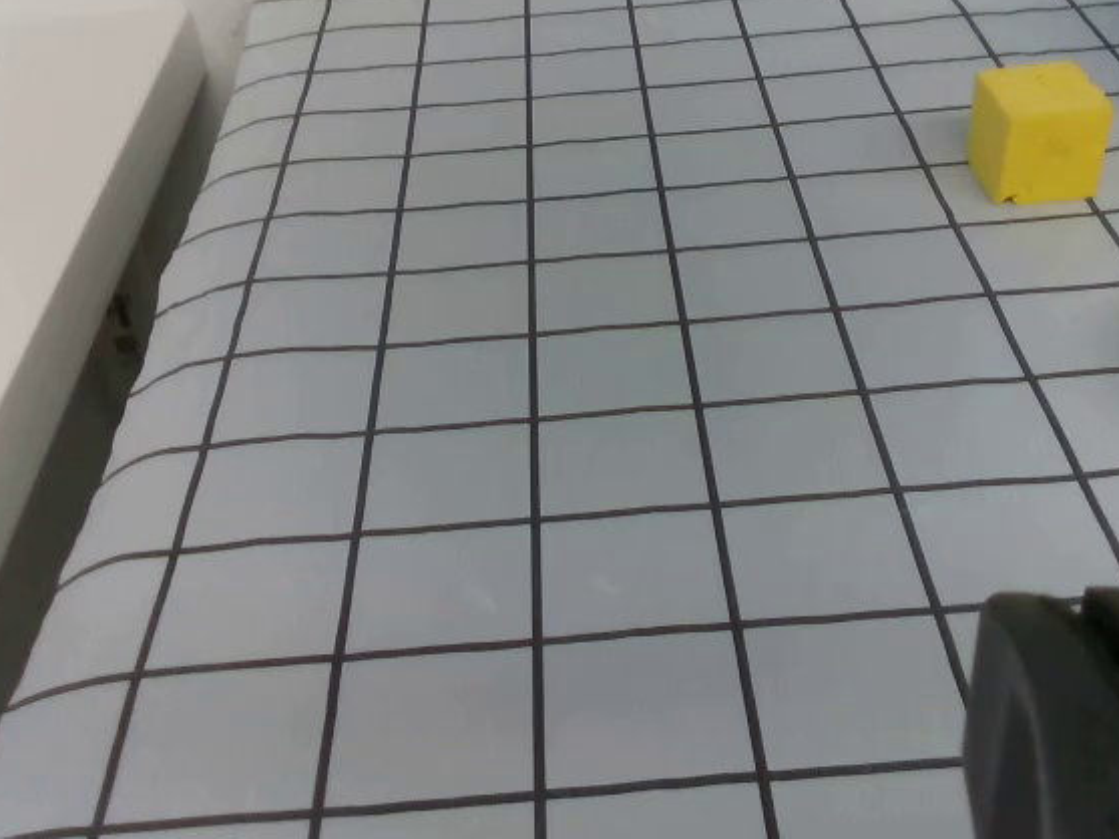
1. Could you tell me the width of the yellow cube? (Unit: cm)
5.0 centimetres
